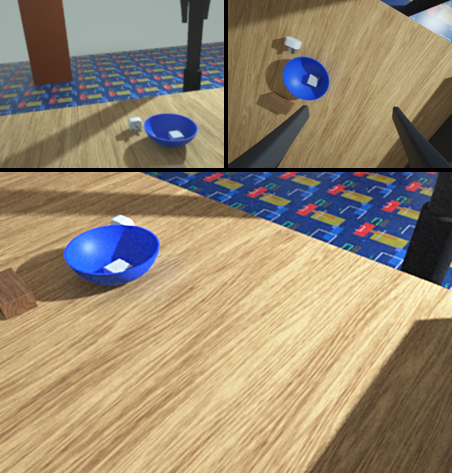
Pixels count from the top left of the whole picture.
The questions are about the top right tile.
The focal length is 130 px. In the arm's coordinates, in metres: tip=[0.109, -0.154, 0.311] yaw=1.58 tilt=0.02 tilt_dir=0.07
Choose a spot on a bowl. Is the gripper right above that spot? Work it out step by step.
Bowl: at (300, 76)
Going straight down, the gripper lands at: (357, 60)
Error right in the image: about -0.195 m
Error up in the image: about -0.058 m
Image right, in the arm's axes = (cos(yaw), sin(yaw)) = (cos(1.58), sin(1.58)) = (-0.009, 1.000)
Image up, in the arm's axes = (-sin(yaw), cos(yaw)) = (-1.000, -0.009)
Move = error right * image right + error up * image up = -0.195 * (-0.009, 1.000) + (-0.058) * (-1.000, -0.009) = (0.060, -0.194) m
Goal = tip + move = (0.109, -0.154) + (0.060, -0.194) = (0.169, -0.348) m
Length of the move = sqrt(0.060^2 + (-0.194)^2) = 0.203 m
Lined up (within 0.02 m)? 0.203 >= 0.02, so no
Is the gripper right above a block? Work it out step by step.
Block: at (313, 80)
Going straight down, the gripper lands at: (357, 60)
Error right in the image: about -0.146 m
Error up in the image: about -0.064 m
Image right, in the arm's axes = (cos(yaw), sin(yaw)) = (cos(1.58), sin(1.58)) = (-0.009, 1.000)
Image up, in the arm's axes = (-sin(yaw), cos(yaw)) = (-1.000, -0.009)
Move = error right * image right + error up * image up = -0.146 * (-0.009, 1.000) + (-0.064) * (-1.000, -0.009) = (0.065, -0.145) m
Goal = tip + move = (0.109, -0.154) + (0.065, -0.145) = (0.174, -0.299) m
Length of the move = sqrt(0.065^2 + (-0.145)^2) = 0.159 m
Lined up (within 0.02 m)? 0.159 >= 0.02, so no
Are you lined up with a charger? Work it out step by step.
Charger: at (292, 43)
Going straight down, the gripper lands at: (357, 60)
Error right in the image: about -0.190 m
Error up in the image: about 0.053 m
Image right, in the arm's axes = (cos(yaw), sin(yaw)) = (cos(1.58), sin(1.58)) = (-0.009, 1.000)
Image up, in the arm's axes = (-sin(yaw), cos(yaw)) = (-1.000, -0.009)
Move = error right * image right + error up * image up = -0.190 * (-0.009, 1.000) + 0.053 * (-1.000, -0.009) = (-0.051, -0.190) m
Goal = tip + move = (0.109, -0.154) + (-0.051, -0.190) = (0.058, -0.344) m
Length of the move = sqrt((-0.051)^2 + (-0.190)^2) = 0.197 m
Lined up (within 0.02 m)? 0.197 >= 0.02, so no
